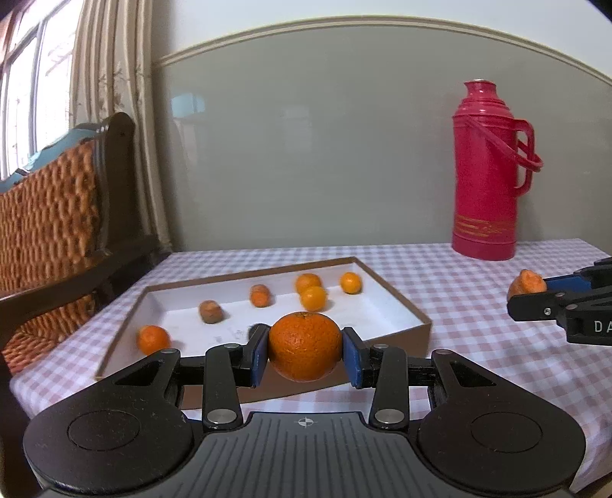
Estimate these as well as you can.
sensor-to-point at (x=228, y=215) distance (centimeters):
69.9
the red flask @ (x=488, y=169) distance from viewpoint (centimeters):
44.3
camera proximity the checked tablecloth @ (x=478, y=291) vs the shallow box @ (x=398, y=307):
shallow box
the point at (x=353, y=163) distance to camera (centimeters):
61.4
the point at (x=319, y=264) distance to camera (centimeters):
43.5
the point at (x=509, y=105) z-depth (centimeters):
49.1
